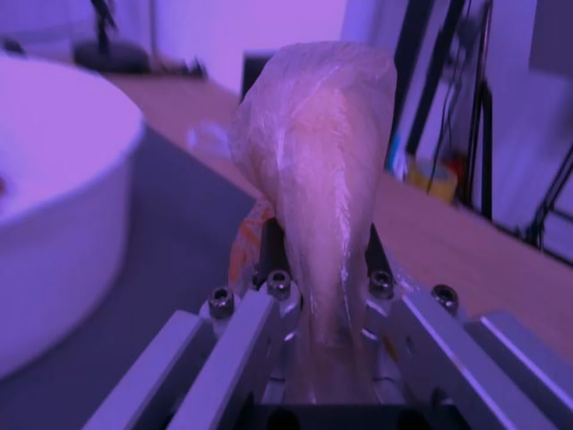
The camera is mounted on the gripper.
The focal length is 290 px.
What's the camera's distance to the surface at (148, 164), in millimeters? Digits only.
378
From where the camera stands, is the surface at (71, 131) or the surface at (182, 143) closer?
surface at (71, 131)
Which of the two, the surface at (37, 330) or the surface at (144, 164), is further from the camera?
surface at (144, 164)
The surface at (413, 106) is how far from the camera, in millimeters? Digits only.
1077
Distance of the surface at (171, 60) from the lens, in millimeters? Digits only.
748
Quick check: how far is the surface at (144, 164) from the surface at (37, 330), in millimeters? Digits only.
223
